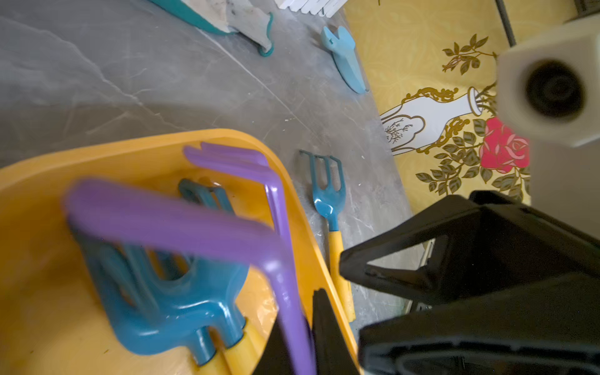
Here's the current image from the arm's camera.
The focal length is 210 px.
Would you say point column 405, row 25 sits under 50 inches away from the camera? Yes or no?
Yes
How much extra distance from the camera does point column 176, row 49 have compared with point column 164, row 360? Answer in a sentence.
I'd say 2.4 inches.
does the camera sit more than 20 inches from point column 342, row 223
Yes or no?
No
